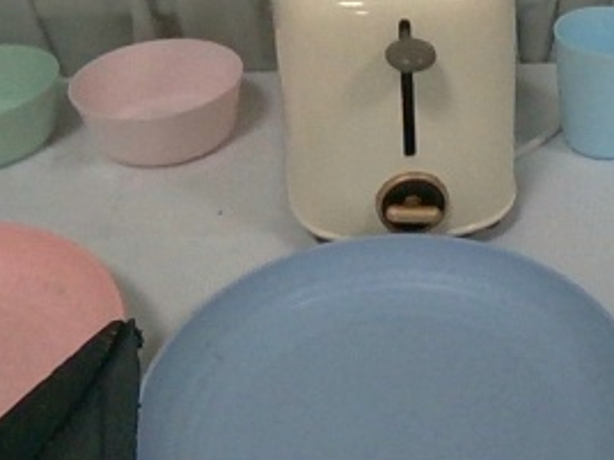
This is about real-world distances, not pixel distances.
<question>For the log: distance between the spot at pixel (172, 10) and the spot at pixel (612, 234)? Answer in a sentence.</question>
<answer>It's about 37.1cm.</answer>
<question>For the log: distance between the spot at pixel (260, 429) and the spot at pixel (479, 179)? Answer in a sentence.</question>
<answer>It's about 18.0cm.</answer>
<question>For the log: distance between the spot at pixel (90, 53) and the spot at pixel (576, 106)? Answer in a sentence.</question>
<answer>It's about 38.7cm.</answer>
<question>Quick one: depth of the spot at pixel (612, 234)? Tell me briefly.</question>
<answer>Approximately 53.5cm.</answer>
